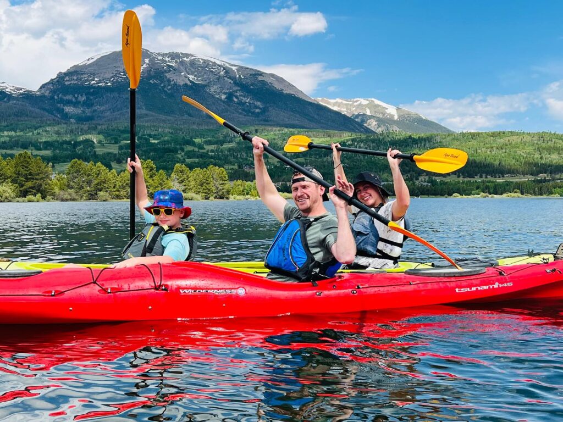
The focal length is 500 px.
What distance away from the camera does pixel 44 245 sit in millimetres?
21062

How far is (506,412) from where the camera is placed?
173 inches

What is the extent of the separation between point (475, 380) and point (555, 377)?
2.89ft

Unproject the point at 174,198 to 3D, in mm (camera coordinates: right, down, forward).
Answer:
(-1524, -175, 7039)

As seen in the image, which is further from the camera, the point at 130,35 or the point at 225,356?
the point at 130,35

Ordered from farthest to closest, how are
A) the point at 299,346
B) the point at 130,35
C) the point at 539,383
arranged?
1. the point at 130,35
2. the point at 299,346
3. the point at 539,383

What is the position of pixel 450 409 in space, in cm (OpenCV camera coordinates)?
(151, 177, 445)

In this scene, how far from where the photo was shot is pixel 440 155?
8.93 meters

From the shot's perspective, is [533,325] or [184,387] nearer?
[184,387]

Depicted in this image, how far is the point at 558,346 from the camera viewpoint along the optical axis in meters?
6.43

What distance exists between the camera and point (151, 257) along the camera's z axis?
723 centimetres

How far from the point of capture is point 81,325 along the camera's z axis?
7.14 metres

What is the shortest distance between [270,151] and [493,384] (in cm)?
459

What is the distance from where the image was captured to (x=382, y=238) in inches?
344

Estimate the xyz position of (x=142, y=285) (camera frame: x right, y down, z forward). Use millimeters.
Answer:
(-1992, 1065, 7098)

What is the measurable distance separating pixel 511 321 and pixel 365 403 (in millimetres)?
4419

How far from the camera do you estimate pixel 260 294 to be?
7.49 meters

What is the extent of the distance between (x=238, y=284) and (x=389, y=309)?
8.67 ft

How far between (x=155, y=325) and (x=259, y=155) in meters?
2.89

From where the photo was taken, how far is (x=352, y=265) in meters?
8.80

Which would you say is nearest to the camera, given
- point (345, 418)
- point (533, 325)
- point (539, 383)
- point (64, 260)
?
point (345, 418)

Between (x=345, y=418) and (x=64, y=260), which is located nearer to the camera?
(x=345, y=418)

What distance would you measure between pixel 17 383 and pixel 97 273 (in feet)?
7.65
